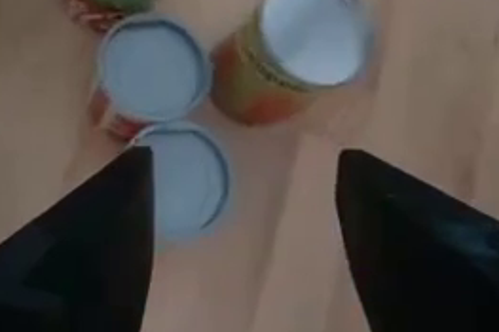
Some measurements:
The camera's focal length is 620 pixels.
Prompt: how wide is the clustered silver-topped cans at <150, 71>, more than 0.1 m?
Response: no

Prompt: Say the depth of the clustered silver-topped cans at <150, 71>. Tell me briefly.
Response: 0.350 m, roughly.

